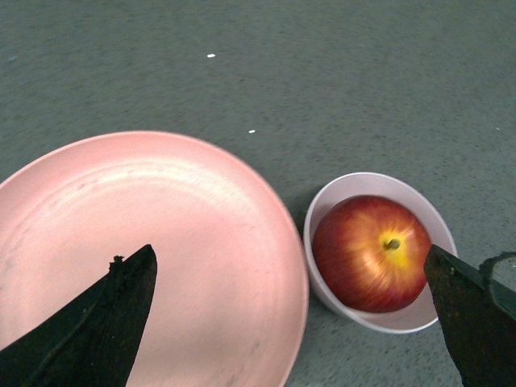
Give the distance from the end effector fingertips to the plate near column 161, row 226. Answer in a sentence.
The fingertips are 16.3 centimetres from the plate near column 161, row 226.
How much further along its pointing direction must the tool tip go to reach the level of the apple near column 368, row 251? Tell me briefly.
7.9 centimetres more.
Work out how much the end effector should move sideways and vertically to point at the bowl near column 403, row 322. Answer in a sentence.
Shift it 8.7 centimetres to the right and 11.2 centimetres down.
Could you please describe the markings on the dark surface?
Small, scattered pale flecks
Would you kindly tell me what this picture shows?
A pink plate sits on a dark speckled surface beside a small pale bowl holding a red and yellow apple, with dark gripper fingers at the lower edges.
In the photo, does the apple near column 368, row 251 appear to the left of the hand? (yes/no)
no
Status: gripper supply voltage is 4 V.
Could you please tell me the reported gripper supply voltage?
4 V
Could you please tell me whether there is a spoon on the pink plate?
No, the pink plate is empty.
